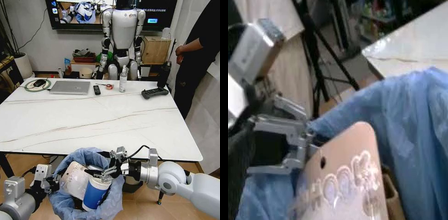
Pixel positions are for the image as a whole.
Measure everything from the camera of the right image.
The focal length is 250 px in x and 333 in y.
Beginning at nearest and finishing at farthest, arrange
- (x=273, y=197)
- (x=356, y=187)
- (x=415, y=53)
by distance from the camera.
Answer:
1. (x=356, y=187)
2. (x=273, y=197)
3. (x=415, y=53)

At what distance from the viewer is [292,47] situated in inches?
47.19

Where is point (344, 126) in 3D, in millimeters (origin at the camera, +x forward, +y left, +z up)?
(229, -6, -11)

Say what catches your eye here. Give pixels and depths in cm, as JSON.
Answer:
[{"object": "pale card", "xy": [348, 199], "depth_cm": 17.3}]

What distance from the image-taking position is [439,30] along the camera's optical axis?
2.162 feet

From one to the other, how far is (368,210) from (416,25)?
2.292 ft

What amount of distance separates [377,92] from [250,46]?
0.356ft

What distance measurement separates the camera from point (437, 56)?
0.543 metres

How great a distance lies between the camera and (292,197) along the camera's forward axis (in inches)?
8.58

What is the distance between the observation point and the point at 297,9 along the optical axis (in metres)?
1.201

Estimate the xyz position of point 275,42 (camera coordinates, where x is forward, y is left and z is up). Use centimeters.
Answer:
(21.0, 5.2, 4.2)

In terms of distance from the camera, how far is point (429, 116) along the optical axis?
180mm

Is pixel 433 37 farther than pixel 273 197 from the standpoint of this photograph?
Yes

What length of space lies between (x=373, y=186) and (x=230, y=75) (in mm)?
141

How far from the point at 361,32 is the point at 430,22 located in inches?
140.15

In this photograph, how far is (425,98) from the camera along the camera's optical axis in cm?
18.1

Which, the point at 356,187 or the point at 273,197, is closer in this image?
the point at 356,187

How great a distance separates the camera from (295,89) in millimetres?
1247
